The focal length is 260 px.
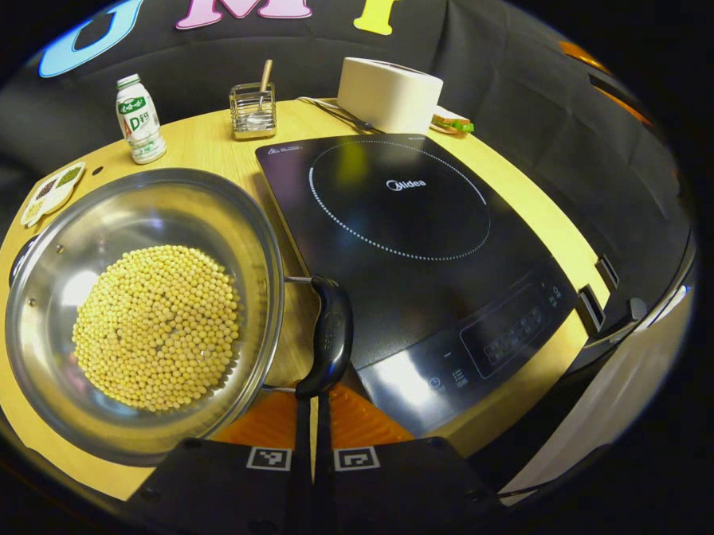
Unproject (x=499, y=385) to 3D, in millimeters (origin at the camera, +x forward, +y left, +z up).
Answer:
(149, -110, -97)

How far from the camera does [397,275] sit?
18.3 centimetres

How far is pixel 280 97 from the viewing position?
49.0cm

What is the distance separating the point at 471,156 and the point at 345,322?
48.8 centimetres

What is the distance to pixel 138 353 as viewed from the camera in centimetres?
13.4

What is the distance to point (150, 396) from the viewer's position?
11.8cm

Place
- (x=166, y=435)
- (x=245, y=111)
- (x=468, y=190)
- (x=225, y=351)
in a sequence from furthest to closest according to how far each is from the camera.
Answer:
(x=245, y=111) → (x=468, y=190) → (x=225, y=351) → (x=166, y=435)

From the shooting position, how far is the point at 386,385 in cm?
13.9

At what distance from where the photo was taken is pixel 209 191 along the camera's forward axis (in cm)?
17.6

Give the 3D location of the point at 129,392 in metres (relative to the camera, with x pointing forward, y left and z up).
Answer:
(0.113, 0.167, -0.113)

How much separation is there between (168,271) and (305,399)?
0.572 feet

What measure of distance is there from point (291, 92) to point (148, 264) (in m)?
0.592

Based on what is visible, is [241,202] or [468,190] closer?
[241,202]

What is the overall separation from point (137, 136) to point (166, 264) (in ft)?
0.968

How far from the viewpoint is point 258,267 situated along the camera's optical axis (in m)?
0.167

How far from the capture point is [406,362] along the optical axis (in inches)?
5.87

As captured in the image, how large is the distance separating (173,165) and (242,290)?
0.992ft

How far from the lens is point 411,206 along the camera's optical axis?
22.9 cm

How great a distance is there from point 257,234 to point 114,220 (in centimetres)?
17.0

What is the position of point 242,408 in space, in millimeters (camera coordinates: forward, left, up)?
(95, 51, -77)

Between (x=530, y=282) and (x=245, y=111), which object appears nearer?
(x=530, y=282)

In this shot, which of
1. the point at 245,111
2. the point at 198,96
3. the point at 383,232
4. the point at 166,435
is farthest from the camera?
the point at 198,96

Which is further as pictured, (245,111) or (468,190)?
(245,111)
